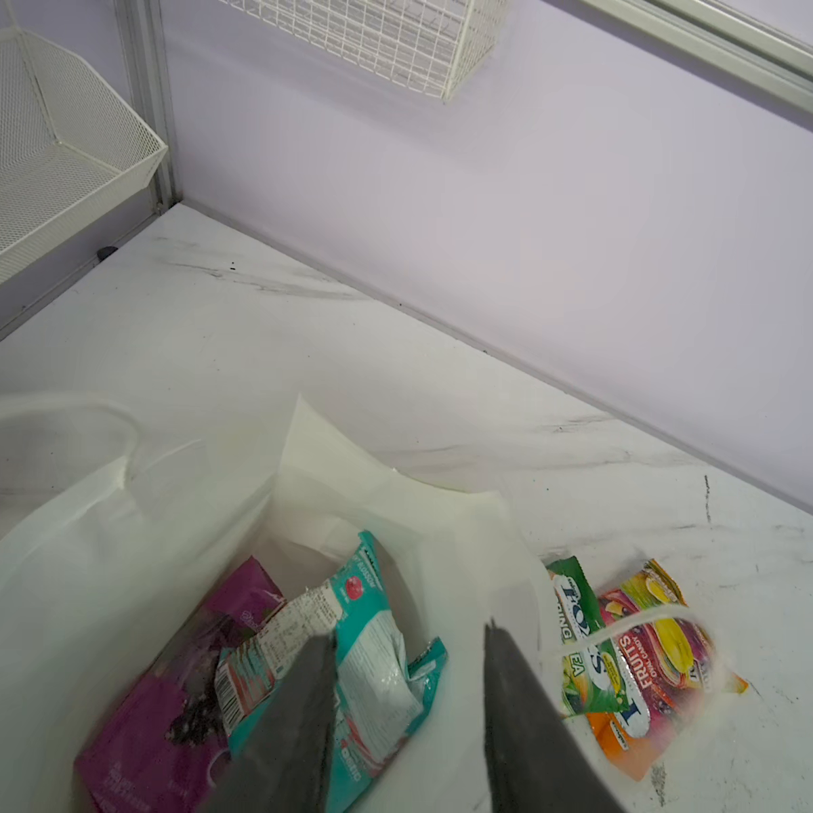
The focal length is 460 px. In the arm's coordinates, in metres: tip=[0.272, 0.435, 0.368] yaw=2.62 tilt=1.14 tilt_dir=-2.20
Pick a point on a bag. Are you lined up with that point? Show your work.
Bag: at (43, 563)
Where the gripper would land if lowered straight down: (309, 743)
Error right in the picture ≈ -0.120 m
Error up in the picture ≈ 0.040 m
Picture right, in the arm's axes = (cos(yaw), sin(yaw)) = (cos(2.62), sin(2.62)) = (-0.867, 0.498)
Picture up, in the arm's axes = (-sin(yaw), cos(yaw)) = (-0.498, -0.867)
Move = error right × picture right + error up × picture up = -0.120 × (-0.867, 0.498) + 0.040 × (-0.498, -0.867) = (0.084, -0.094) m
New position = tip + move = (0.272, 0.435) + (0.084, -0.094) = (0.356, 0.341) m
Distance to move = √(0.084² + (-0.094)²) = 0.126 m
Lined up (within 0.02 m)? 0.126 ≥ 0.02, so no
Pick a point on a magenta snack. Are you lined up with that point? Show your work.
Magenta snack: at (155, 732)
Where the gripper would land if lowered straight down: (309, 743)
Error right in the picture ≈ -0.098 m
Error up in the picture ≈ 0.000 m
Picture right, in the arm's axes = (cos(yaw), sin(yaw)) = (cos(2.62), sin(2.62)) = (-0.867, 0.498)
Picture up, in the arm's axes = (-sin(yaw), cos(yaw)) = (-0.498, -0.867)
Move = error right × picture right + error up × picture up = -0.098 × (-0.867, 0.498) + 0.000 × (-0.498, -0.867) = (0.085, -0.049) m
New position = tip + move = (0.272, 0.435) + (0.085, -0.049) = (0.357, 0.386) m
Distance to move = √(0.085² + (-0.049)²) = 0.098 m
Lined up (within 0.02 m)? 0.098 ≥ 0.02, so no
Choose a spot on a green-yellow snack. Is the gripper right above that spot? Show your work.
Green-yellow snack: at (578, 634)
Where the gripper would land if lowered straight down: (309, 743)
Error right in the picture ≈ 0.239 m
Error up in the picture ≈ 0.082 m
Picture right, in the arm's axes = (cos(yaw), sin(yaw)) = (cos(2.62), sin(2.62)) = (-0.867, 0.498)
Picture up, in the arm's axes = (-sin(yaw), cos(yaw)) = (-0.498, -0.867)
Move = error right × picture right + error up × picture up = 0.239 × (-0.867, 0.498) + 0.082 × (-0.498, -0.867) = (-0.248, 0.048) m
New position = tip + move = (0.272, 0.435) + (-0.248, 0.048) = (0.024, 0.483) m
Distance to move = √((-0.248)² + 0.048²) = 0.253 m
Lined up (within 0.02 m)? 0.253 ≥ 0.02, so no
